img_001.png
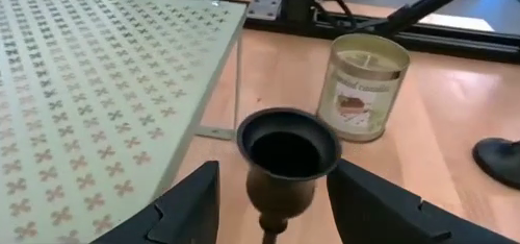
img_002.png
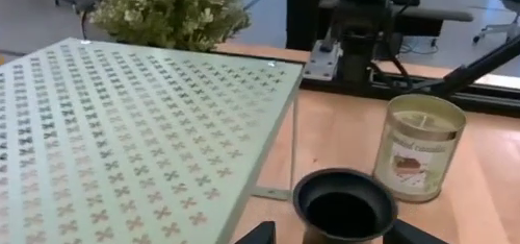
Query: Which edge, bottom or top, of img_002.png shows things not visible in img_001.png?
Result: Top
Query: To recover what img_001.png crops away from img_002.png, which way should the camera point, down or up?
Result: Up
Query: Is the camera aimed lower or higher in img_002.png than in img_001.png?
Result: Higher
